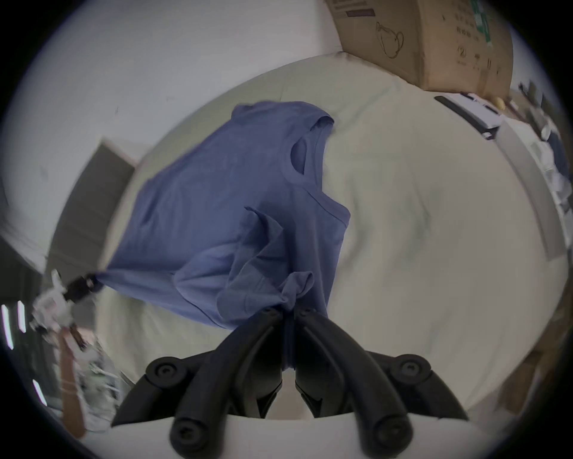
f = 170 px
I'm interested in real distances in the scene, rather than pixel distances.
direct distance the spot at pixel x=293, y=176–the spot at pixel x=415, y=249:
17.1 centimeters
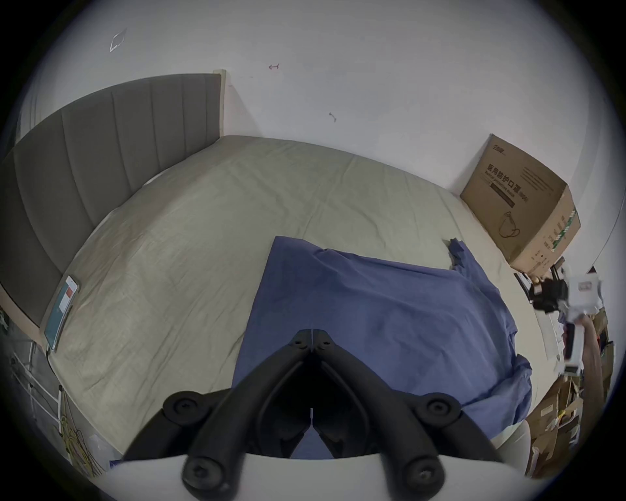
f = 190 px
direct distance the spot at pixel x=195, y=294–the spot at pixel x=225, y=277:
5.5 centimeters
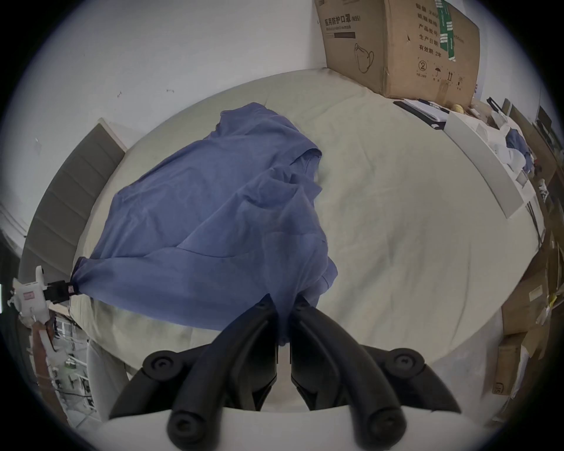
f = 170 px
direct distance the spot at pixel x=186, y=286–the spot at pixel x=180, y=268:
2.8 centimeters
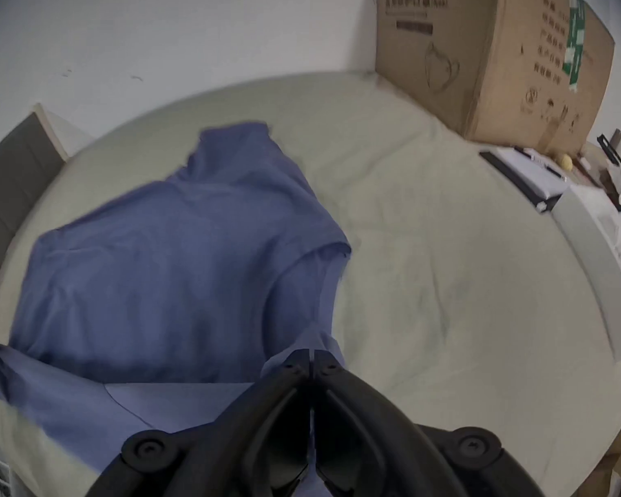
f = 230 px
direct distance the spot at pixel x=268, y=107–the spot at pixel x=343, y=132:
21.2 centimeters
